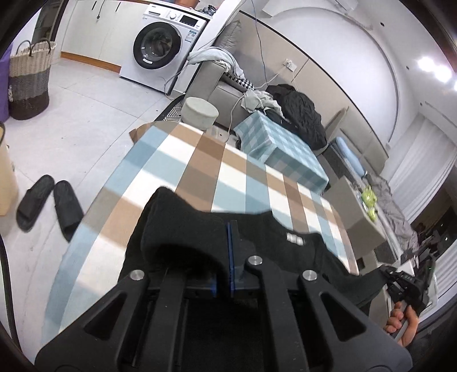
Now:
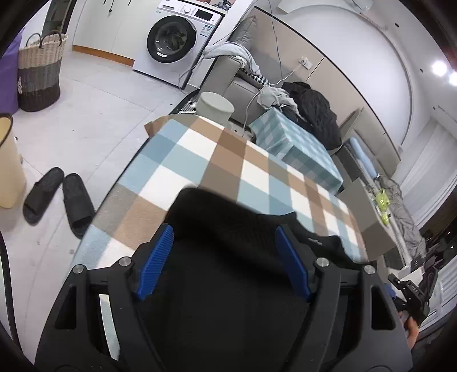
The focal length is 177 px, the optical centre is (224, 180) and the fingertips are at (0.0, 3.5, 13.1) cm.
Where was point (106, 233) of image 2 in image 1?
[92, 233]
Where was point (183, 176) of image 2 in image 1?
[163, 179]
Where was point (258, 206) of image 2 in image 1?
[234, 205]
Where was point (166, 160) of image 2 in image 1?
[146, 165]
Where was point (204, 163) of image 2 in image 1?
[182, 166]
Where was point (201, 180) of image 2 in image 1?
[179, 182]
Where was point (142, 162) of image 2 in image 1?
[125, 168]
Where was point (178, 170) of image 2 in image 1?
[158, 174]
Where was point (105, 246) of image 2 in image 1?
[91, 246]
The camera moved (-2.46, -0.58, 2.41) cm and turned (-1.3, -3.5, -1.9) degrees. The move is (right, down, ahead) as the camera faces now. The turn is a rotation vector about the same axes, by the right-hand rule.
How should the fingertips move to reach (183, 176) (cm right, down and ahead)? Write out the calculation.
Same point in image 1: (163, 179)
Lens distortion: small
Corrected for the turn = (163, 179) rotated by (1.3, 3.5, 1.9) degrees = (175, 173)
Shift in x = 175 - 183 = -8 px, too small to triangulate
Depth by eye ≈ 29.5 cm
Right of the camera = (x - centre x) × depth / focal length = (183 - 224) × 29.5 / 177 = -6.8 cm
Down from the camera = (y - centre y) × depth / focal length = (176 - 180) × 29.5 / 177 = -0.7 cm
From the fingertips = (right, down, depth) - fingertips = (-6.8, -0.7, 29.5) - (0.0, 3.5, 13.1) = (-6.8, -4.2, 16.4) cm
Between the fingers? no
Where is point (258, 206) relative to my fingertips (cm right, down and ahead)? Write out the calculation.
Same point in image 1: (234, 205)
Lens distortion: too large to triangulate
Depth by eye ≈ 34.2 cm
Right of the camera ≈ 6.9 cm
Down from the camera ≈ 5.0 cm
From the fingertips = (right, down, depth) - fingertips = (6.9, 5.0, 34.2) - (0.0, 3.5, 13.1) = (6.9, 1.5, 21.1) cm
Between the fingers? no
